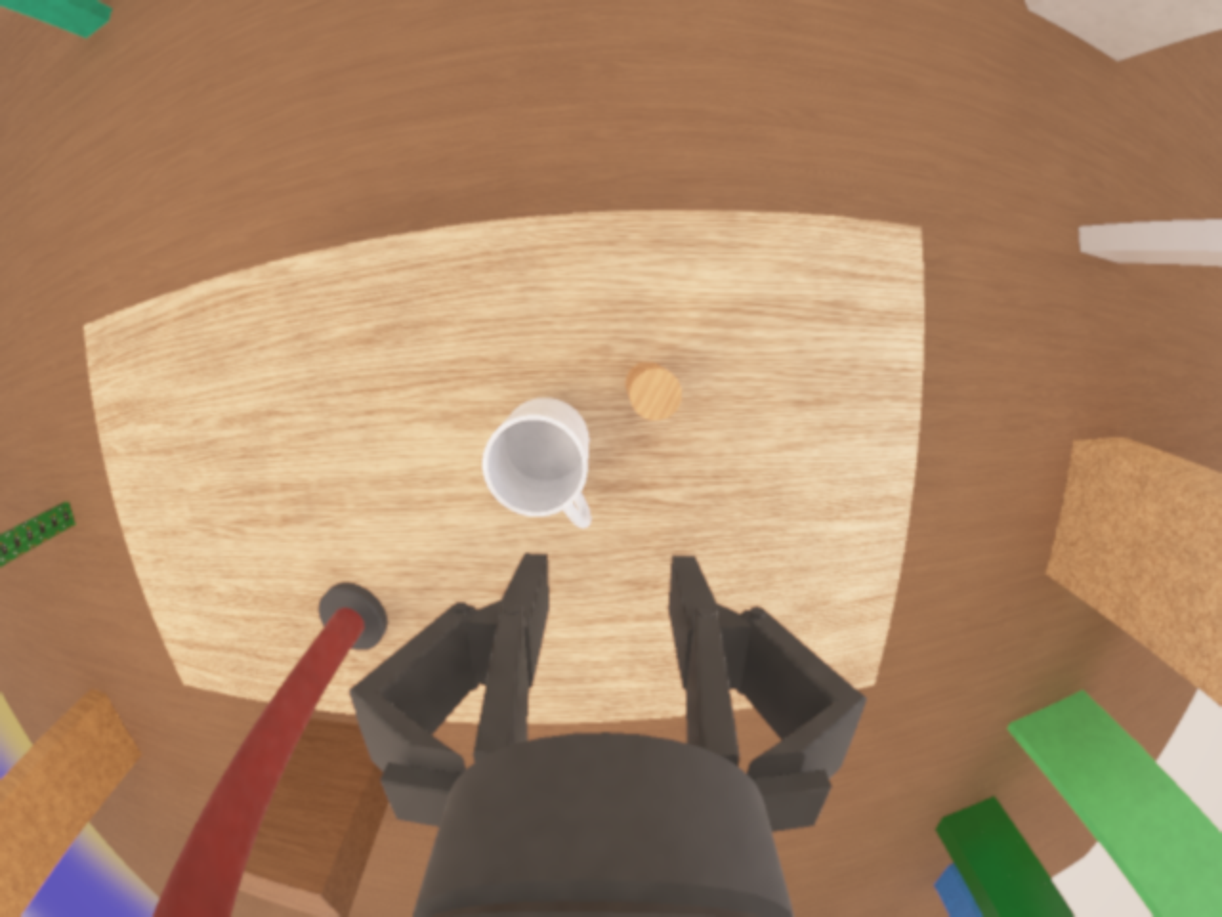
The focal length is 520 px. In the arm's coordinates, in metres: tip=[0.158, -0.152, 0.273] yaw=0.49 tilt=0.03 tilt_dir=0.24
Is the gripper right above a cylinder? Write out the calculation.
Cylinder: pixel (653, 390)
Spot straight below the gripper: (601, 413)
Error right in the image ≈ 0.042 m
Error up in the image ≈ 0.034 m
Image right, in the arm's axes = (cos(yaw), sin(yaw)) = (cos(0.49), sin(0.49)) = (0.882, 0.471)
Image up, in the arm's axes = (-sin(yaw), cos(yaw)) = (-0.471, 0.882)
Move = error right * image right + error up * image up = 0.042 * (0.882, 0.471) + 0.034 * (-0.471, 0.882) = (0.021, 0.050) m
Goal = tip + move = (0.158, -0.152) + (0.021, 0.050) = (0.179, -0.102) m
Distance to move = sqrt(0.021^2 + 0.050^2) = 0.054 m
Lined up (within 0.02 m)? 0.054 >= 0.02, so no
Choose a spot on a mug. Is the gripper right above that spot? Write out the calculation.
Mug: pixel (541, 461)
Spot straight below the gripper: (601, 413)
Error right in the image ≈ -0.060 m
Error up in the image ≈ -0.047 m
Image right, in the arm's axes = (cos(yaw), sin(yaw)) = (cos(0.49), sin(0.49)) = (0.882, 0.471)
Image up, in the arm's axes = (-sin(yaw), cos(yaw)) = (-0.471, 0.882)
Move = error right * image right + error up * image up = -0.060 * (0.882, 0.471) + (-0.047) * (-0.471, 0.882) = (-0.031, -0.070) m
Goal = tip + move = (0.158, -0.152) + (-0.031, -0.070) = (0.127, -0.222) m
Distance to move = sqrt((-0.031)^2 + (-0.070)^2) = 0.077 m
Lined up (within 0.02 m)? 0.077 >= 0.02, so no
